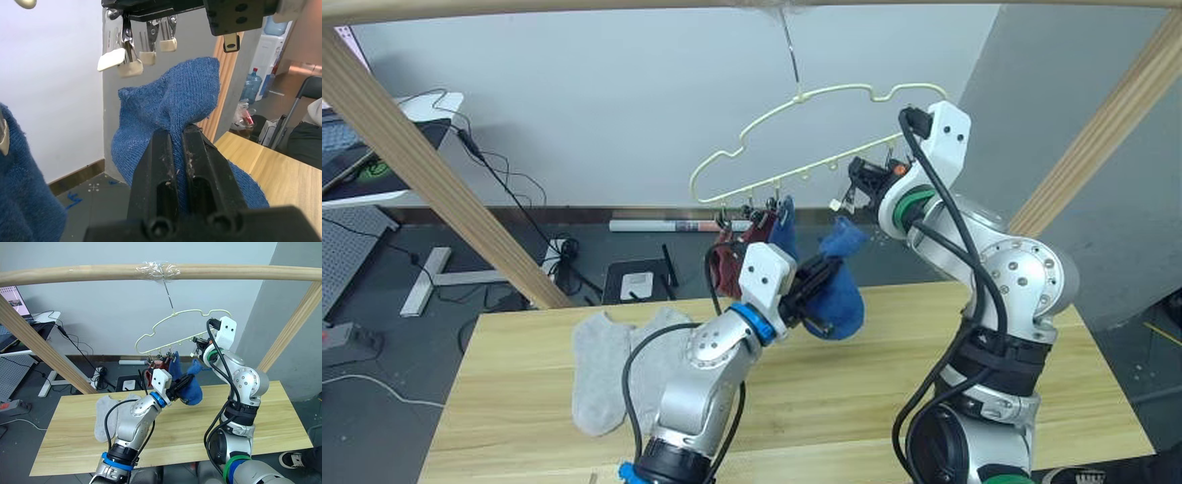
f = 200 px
From where the camera stands, is the free clips at 133,63 or point 223,159 closer?
point 223,159
From where the camera stands, is point 292,192 or point 127,19 closer?
point 127,19
From where the camera stands, is point 131,166 or point 178,204 closer?
point 178,204
From where the camera stands, is point 244,193 or point 216,33 closer?
point 244,193
I'm wondering how far the free clips at 133,63 is from point 127,19. (in cm) Roughly is fine.
3
Tell me how far it is between point 178,204 and point 223,159. (in cm) Roughly is fine.
2
